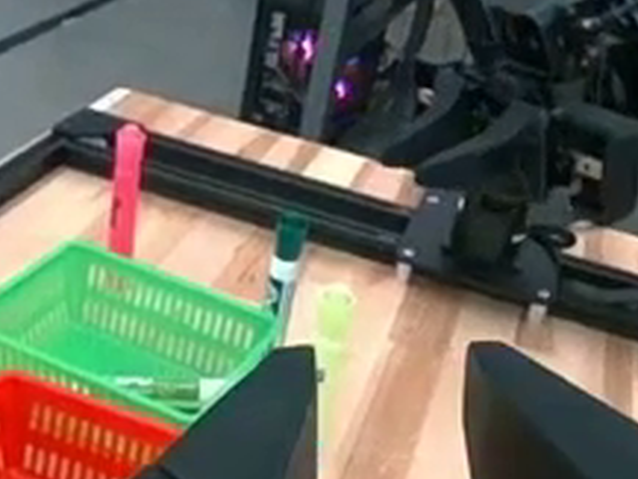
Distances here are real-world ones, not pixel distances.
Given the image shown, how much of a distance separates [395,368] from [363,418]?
0.063m

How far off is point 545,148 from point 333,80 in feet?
5.267

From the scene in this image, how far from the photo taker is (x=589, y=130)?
0.525 metres

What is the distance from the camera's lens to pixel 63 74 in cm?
310.5

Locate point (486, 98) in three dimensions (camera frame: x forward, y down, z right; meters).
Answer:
(0.604, -0.090, 0.106)

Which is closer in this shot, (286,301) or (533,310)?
(286,301)

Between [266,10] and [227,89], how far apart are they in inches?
26.74

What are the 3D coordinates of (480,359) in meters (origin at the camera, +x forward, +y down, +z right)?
(0.103, 0.013, 0.017)

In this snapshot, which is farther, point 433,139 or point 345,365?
point 345,365

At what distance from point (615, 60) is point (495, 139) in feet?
0.314

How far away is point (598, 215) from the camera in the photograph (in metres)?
0.542

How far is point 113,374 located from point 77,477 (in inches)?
3.94

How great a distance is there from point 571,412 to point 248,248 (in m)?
0.670

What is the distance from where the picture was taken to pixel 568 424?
8.3 cm

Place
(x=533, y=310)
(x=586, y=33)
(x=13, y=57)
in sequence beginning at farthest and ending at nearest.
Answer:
(x=13, y=57) → (x=533, y=310) → (x=586, y=33)

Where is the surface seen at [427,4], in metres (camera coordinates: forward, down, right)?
(3.028, -0.751, 0.347)

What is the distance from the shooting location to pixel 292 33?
257.1 centimetres

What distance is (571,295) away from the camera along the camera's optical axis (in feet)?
2.427

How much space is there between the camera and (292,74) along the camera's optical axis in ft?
8.509

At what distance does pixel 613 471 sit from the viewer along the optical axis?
7.4 centimetres

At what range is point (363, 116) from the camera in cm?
256.7

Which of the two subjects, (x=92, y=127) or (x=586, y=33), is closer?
(x=586, y=33)

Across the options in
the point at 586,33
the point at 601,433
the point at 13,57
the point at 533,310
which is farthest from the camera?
the point at 13,57
